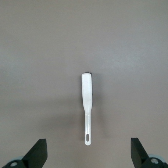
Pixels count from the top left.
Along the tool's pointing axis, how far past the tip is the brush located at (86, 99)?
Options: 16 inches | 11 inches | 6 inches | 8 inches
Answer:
16 inches
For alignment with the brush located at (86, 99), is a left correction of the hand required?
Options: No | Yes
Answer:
Yes
